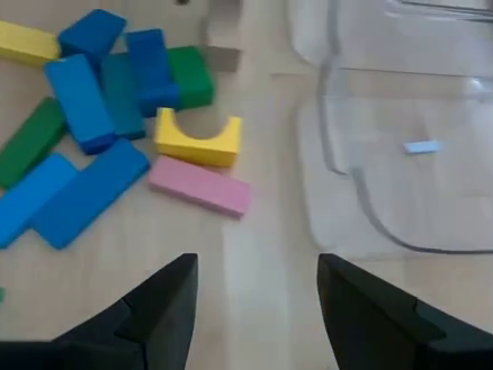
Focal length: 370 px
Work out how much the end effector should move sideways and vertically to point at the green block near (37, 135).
left by 15.0 cm / up by 0.9 cm
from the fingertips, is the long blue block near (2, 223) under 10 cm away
no
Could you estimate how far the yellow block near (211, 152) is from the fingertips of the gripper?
about 17.0 cm
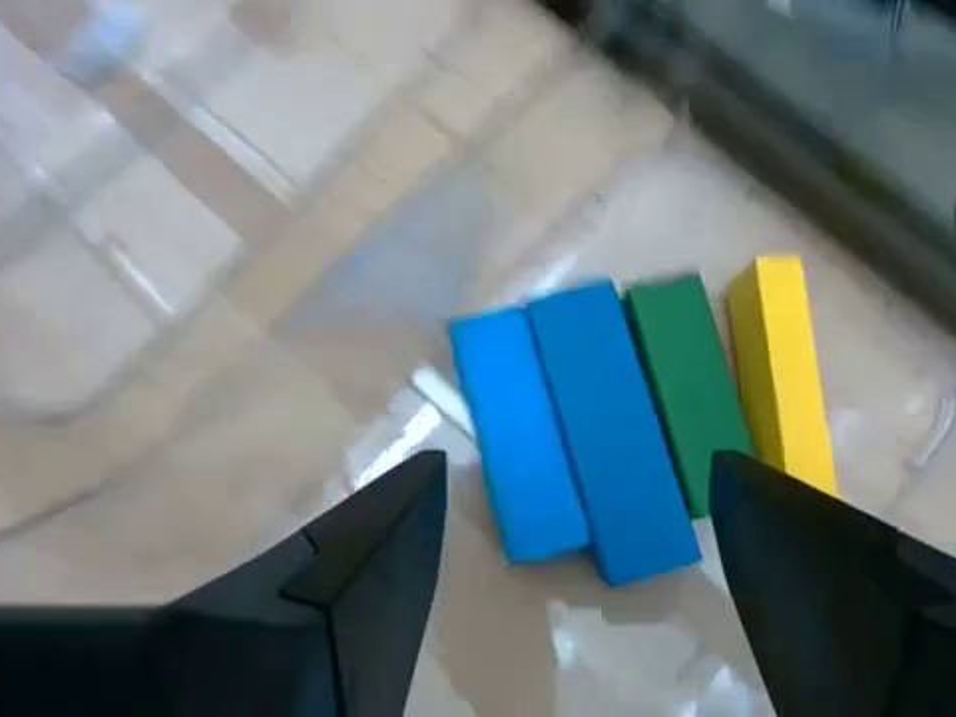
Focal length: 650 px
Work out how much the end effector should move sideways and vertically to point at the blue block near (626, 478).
right by 2.0 cm / down by 4.2 cm
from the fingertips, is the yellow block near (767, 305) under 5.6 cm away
no
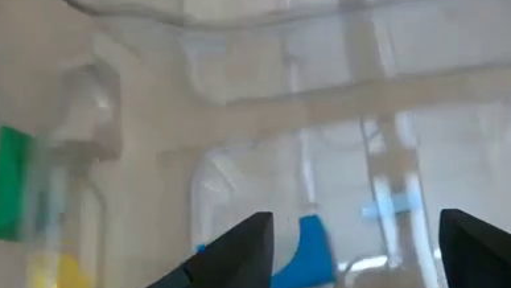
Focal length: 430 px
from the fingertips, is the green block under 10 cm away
no
